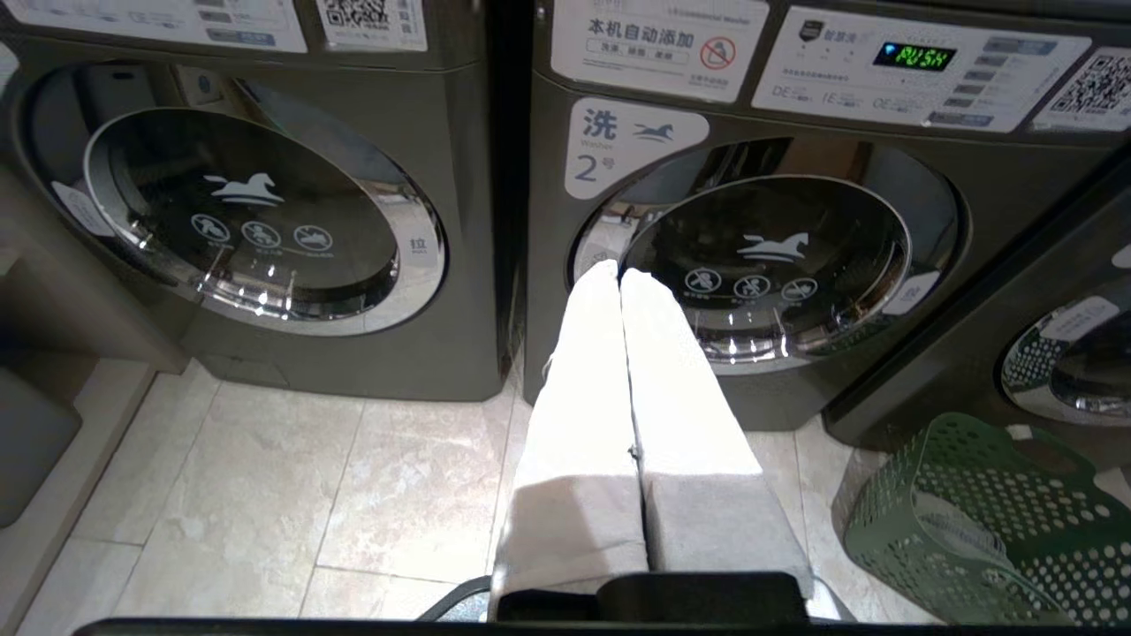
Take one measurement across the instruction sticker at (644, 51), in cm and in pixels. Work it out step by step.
True size ~ 19.3 cm
Edge pixels: (551, 51), (753, 51)
Apparent size = 753 - 551 = 202 px
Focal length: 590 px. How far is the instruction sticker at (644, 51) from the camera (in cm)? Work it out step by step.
Distance from the camera = focal length * true size / apparent size = 590 * 19.3 / 202 = 56.4 cm
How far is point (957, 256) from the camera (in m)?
0.792
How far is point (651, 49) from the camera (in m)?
0.555
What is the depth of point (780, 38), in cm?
53.0
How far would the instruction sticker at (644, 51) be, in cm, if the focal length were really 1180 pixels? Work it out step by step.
Distance from the camera = focal length * true size / apparent size = 1180 * 19.3 / 202 = 112.7 cm
